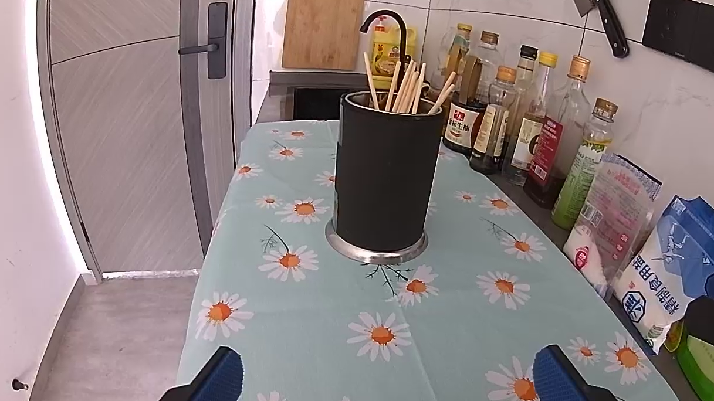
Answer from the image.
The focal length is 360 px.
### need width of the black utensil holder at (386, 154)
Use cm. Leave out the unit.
9.9

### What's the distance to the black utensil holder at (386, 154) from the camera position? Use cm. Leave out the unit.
32.8

